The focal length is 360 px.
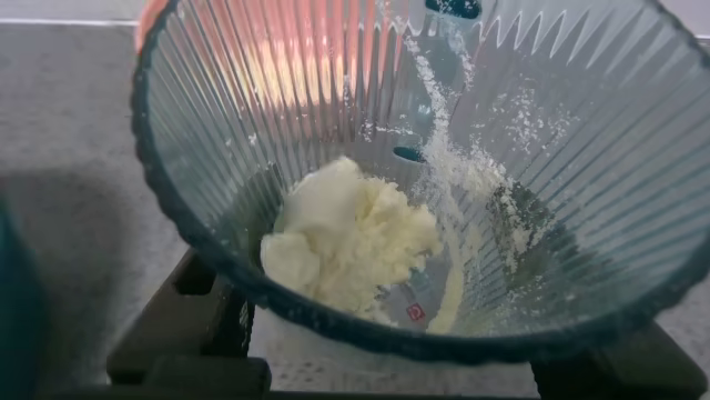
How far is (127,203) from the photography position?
236 millimetres

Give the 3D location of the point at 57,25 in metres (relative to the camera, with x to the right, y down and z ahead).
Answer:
(-0.258, -0.156, 0.311)

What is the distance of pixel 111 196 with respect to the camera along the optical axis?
0.24 m

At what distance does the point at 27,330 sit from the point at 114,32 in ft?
0.86

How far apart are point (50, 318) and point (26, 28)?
0.27 m

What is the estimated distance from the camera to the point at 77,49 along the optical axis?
301 mm

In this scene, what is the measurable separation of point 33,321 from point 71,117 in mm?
161

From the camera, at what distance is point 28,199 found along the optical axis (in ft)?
0.77

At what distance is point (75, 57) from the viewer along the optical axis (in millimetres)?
296

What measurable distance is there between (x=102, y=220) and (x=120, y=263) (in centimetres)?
3.4

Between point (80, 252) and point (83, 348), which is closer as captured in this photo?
point (83, 348)

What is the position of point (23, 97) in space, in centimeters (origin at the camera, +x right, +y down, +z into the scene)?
(-25.2, -8.2, 27.3)

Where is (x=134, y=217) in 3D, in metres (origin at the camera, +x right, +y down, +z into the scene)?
(-0.141, 0.009, 0.232)

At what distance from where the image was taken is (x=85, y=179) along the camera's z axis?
243 millimetres

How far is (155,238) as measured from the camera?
22.7 centimetres

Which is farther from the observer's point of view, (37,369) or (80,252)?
(80,252)

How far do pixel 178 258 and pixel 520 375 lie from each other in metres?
0.21

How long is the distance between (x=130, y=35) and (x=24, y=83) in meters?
0.09

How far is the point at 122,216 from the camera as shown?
9.15 inches

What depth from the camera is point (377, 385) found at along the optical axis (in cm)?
19.7
